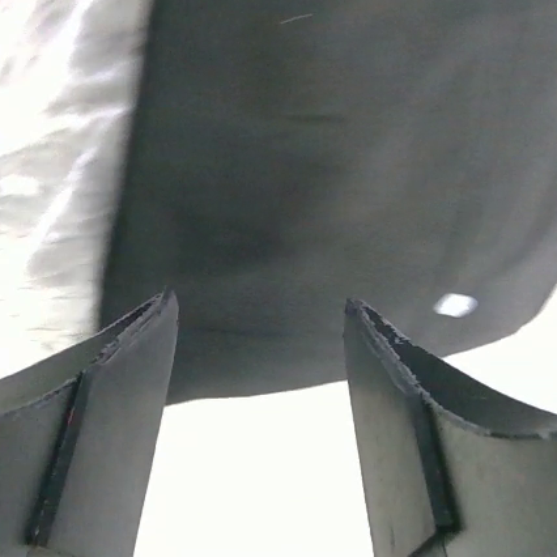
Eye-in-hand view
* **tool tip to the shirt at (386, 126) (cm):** 9
